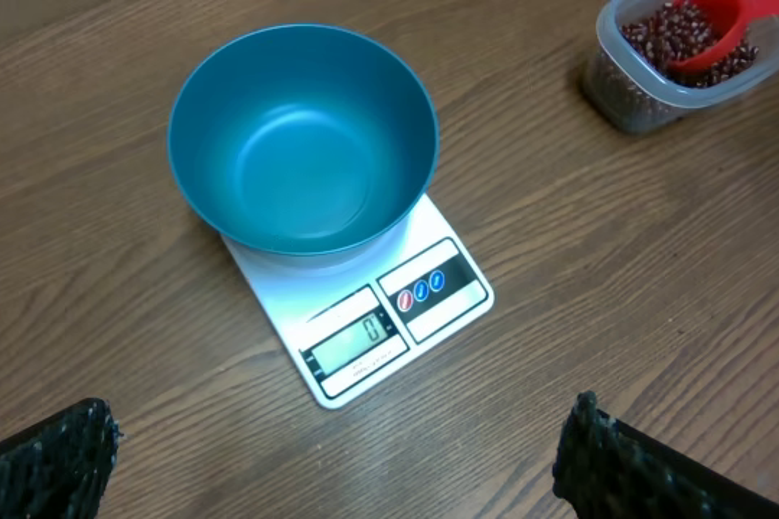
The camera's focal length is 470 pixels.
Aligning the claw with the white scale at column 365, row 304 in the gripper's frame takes 1 inch right and 4 inches down.
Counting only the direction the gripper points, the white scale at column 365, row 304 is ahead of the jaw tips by 9 inches.
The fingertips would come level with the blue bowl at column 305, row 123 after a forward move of 12 inches.
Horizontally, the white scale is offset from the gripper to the right.
